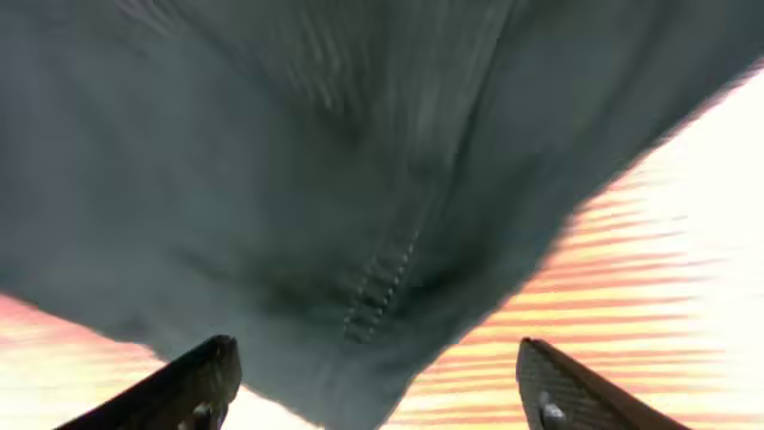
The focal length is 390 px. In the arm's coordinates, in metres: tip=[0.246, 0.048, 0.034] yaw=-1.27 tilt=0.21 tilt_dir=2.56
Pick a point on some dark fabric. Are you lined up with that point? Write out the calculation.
Dark fabric: pixel (301, 169)
Going straight down, the gripper lands at: (401, 242)
Error right in the image: about -0.034 m
Error up in the image: about 0.025 m
Image right, in the arm's axes = (cos(yaw), sin(yaw)) = (cos(-1.27), sin(-1.27)) = (0.296, -0.955)
Image up, in the arm's axes = (-sin(yaw), cos(yaw)) = (0.955, 0.296)
Move = error right * image right + error up * image up = -0.034 * (0.296, -0.955) + 0.025 * (0.955, 0.296) = (0.014, 0.040) m
New position = tip + move = (0.246, 0.048) + (0.014, 0.040) = (0.260, 0.088) m
Length of the move = sqrt(0.014^2 + 0.040^2) = 0.042 m
Lined up (within 0.02 m)? 0.042 >= 0.02, so no
